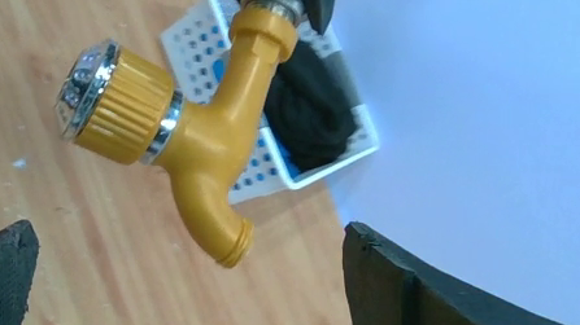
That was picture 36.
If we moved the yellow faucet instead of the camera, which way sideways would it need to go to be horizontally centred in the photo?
right
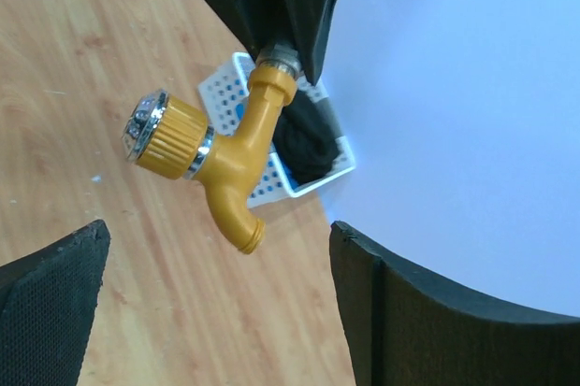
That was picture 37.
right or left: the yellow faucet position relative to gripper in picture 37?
left
